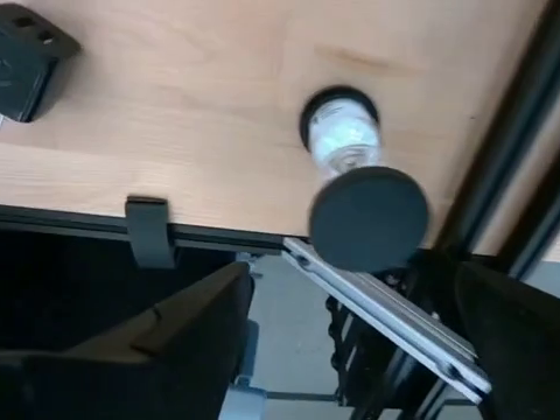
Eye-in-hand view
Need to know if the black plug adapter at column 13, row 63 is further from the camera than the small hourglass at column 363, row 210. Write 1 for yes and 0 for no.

1

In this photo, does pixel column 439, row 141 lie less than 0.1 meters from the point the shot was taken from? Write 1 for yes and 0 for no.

0

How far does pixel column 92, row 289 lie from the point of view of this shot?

0.306 meters

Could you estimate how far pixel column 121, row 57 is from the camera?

0.208 meters

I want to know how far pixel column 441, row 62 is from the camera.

0.203 meters

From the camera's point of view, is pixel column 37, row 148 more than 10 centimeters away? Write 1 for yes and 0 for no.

1

